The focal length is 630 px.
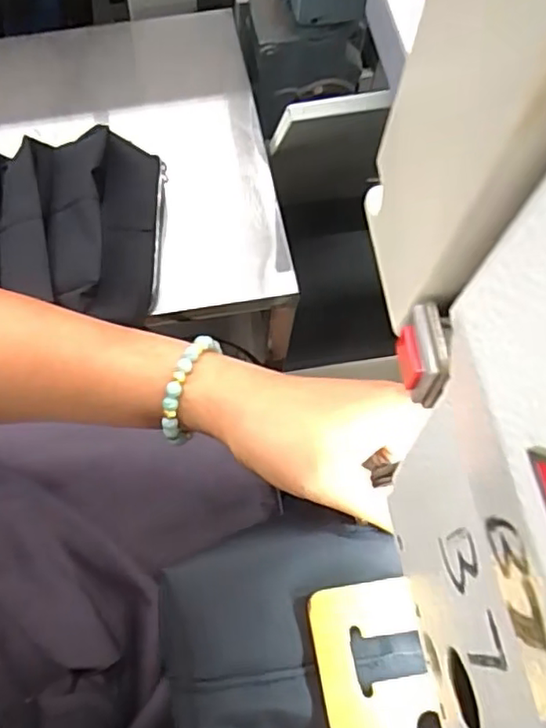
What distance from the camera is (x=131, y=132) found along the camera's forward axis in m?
0.774

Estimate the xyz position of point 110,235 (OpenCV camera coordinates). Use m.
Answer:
(-0.188, -0.147, 0.703)

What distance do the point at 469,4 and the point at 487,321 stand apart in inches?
2.84

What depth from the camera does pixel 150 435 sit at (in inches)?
18.89

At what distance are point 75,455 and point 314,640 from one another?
0.286 meters

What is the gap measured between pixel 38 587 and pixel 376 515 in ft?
0.951

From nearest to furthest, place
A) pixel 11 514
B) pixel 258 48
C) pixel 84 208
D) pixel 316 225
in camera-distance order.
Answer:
pixel 11 514 < pixel 84 208 < pixel 258 48 < pixel 316 225

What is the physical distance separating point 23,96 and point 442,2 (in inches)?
35.71

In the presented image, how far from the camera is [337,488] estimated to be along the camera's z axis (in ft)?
0.836

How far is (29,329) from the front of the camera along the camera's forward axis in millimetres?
321

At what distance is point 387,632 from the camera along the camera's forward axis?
23.5cm

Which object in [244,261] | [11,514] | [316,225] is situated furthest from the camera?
[316,225]

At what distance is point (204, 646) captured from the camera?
23.0 cm

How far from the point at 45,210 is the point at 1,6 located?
2.860 feet

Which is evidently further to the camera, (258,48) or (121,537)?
(258,48)

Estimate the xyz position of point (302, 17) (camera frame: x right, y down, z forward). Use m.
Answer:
(0.032, -0.423, 0.773)

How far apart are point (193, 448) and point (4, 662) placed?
0.622 ft

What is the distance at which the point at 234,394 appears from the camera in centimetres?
29.0

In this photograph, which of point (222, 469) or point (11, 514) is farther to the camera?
point (222, 469)

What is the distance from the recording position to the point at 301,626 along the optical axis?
239 millimetres

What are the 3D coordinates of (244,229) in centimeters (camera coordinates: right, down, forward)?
(-3.9, -16.4, 76.9)

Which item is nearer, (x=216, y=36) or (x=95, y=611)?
(x=95, y=611)

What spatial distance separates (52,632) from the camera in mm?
438
